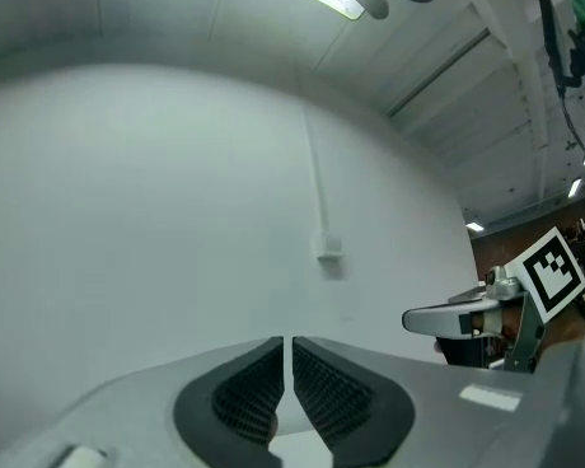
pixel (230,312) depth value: 48.5 cm.
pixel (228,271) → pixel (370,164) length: 100.1 cm.
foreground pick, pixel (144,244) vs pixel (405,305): Pixel (144,244).
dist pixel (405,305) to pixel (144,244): 104.3 cm.
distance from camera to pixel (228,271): 52.2 cm.
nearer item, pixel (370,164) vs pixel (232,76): Pixel (232,76).
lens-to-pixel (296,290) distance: 59.3 cm.
